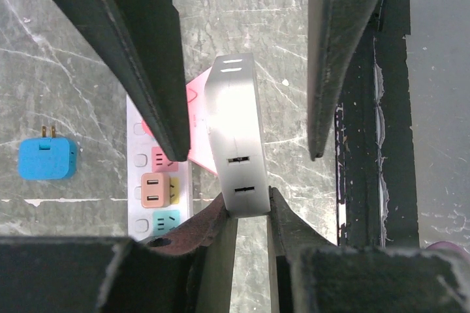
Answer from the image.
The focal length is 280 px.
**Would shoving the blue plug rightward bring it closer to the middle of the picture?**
yes

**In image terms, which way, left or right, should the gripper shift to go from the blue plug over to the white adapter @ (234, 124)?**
right

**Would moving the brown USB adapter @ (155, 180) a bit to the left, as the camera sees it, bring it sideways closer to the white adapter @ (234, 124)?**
no

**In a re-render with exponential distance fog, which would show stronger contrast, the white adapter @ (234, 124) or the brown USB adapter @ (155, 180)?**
the white adapter

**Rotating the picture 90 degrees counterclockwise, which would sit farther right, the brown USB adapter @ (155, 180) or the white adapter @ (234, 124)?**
the brown USB adapter

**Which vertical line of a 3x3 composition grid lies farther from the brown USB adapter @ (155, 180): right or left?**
right

